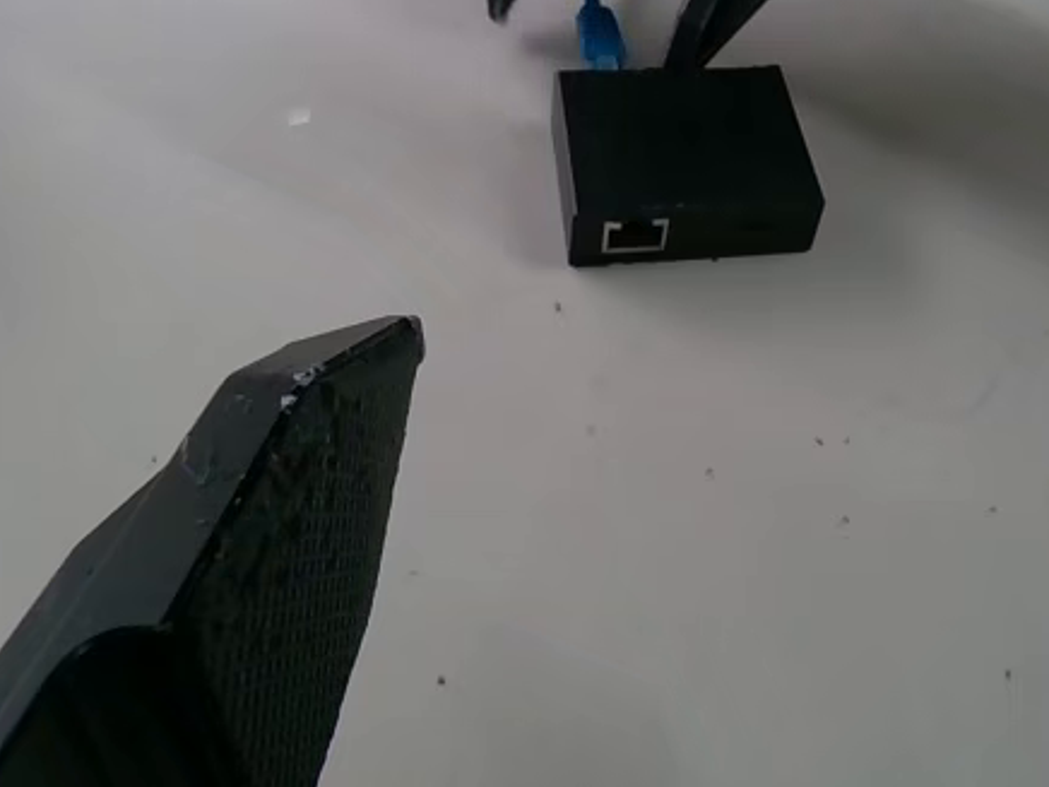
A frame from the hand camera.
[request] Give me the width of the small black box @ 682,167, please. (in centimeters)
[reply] 5.3 cm
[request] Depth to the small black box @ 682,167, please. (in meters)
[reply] 0.202 m
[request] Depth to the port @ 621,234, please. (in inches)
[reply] 7.8 in
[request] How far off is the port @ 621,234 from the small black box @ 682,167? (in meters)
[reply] 0.020 m
